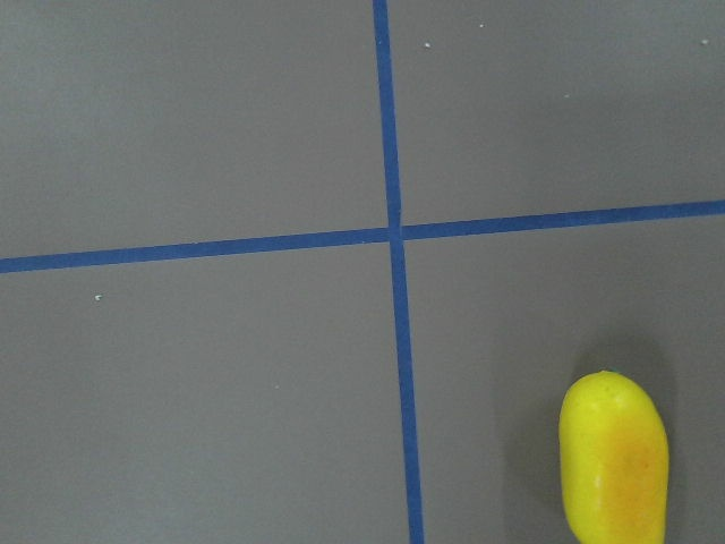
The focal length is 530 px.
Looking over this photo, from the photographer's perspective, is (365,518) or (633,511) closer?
(633,511)

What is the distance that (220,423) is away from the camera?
366mm

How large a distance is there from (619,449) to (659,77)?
0.819 ft

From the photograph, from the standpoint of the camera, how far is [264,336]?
366 millimetres

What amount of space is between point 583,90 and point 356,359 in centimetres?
24.4

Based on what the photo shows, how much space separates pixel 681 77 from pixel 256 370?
356 mm

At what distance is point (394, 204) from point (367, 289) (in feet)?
0.20

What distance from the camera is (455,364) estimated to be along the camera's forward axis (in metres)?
0.36

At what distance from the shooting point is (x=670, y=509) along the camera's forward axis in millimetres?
358

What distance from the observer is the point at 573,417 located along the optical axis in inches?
12.59

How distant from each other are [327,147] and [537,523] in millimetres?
296

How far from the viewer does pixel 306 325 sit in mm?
366

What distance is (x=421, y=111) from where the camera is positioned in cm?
36.5

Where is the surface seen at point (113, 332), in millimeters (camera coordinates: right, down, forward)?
(-175, 41, 369)

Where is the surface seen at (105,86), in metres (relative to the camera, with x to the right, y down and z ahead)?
(-0.182, -0.133, 0.371)

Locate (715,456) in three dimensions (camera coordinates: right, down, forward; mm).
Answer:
(240, 124, 356)

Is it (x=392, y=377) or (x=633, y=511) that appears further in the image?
(x=392, y=377)

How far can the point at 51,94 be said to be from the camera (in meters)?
0.37

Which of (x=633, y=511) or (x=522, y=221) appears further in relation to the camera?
(x=522, y=221)

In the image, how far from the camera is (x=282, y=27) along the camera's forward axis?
368 millimetres

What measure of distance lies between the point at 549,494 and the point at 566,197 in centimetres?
20.4
